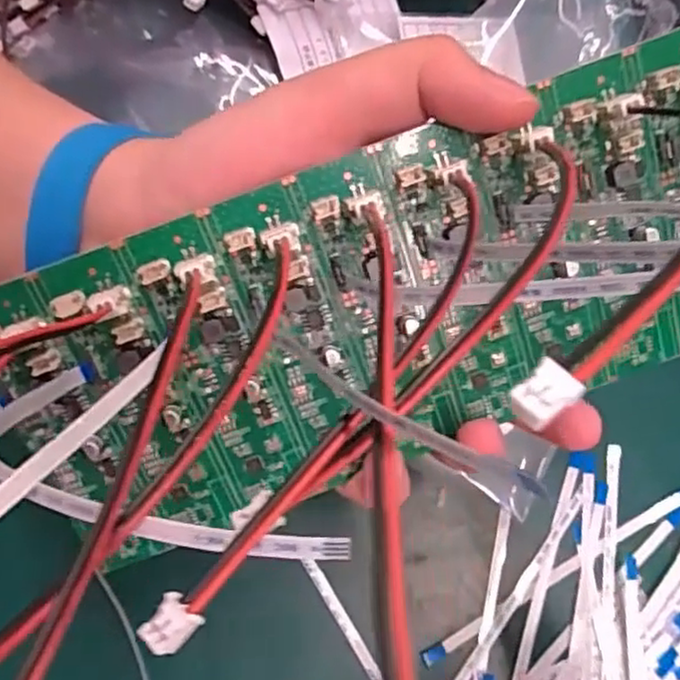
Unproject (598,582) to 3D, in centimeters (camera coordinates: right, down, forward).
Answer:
(9.7, 9.1, 25.0)

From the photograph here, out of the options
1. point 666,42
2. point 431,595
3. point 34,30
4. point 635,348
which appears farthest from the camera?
point 34,30

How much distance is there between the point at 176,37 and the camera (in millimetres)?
294

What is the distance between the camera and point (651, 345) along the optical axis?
0.191m

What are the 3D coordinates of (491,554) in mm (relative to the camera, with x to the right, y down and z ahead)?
(57, 82, 253)

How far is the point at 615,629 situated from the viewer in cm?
24.3

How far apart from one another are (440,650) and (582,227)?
155 mm

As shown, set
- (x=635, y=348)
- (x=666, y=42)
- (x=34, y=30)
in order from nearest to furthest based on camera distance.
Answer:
(x=666, y=42) → (x=635, y=348) → (x=34, y=30)

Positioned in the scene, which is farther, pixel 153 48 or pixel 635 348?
pixel 153 48

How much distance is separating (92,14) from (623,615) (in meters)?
0.324

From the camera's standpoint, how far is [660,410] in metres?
0.263

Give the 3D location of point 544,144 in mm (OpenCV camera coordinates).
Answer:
(49, -46, 163)

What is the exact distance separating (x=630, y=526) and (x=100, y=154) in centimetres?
22.3

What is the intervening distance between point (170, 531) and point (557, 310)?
0.119 meters

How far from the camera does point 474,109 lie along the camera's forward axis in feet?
0.522

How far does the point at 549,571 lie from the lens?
250 mm

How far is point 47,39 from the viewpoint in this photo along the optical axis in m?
0.299

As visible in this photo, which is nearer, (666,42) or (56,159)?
(666,42)

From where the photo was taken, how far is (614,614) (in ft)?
0.804

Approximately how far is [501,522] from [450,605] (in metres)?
0.036

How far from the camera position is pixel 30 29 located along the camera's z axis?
29.1 centimetres

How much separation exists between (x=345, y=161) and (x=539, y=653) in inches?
7.40
